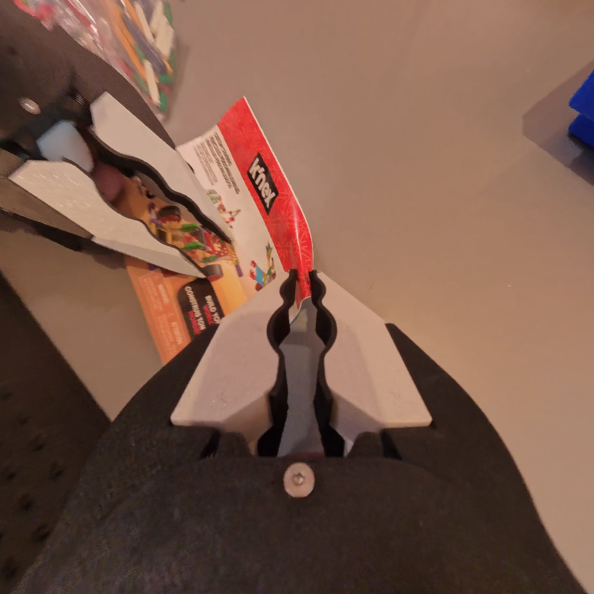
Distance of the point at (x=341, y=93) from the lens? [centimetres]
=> 22.1
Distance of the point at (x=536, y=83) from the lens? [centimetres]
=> 19.5
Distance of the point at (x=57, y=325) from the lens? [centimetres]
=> 20.8
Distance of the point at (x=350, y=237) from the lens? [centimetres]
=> 18.8
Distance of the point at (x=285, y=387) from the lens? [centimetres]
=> 8.3
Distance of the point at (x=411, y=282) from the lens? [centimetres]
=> 17.4
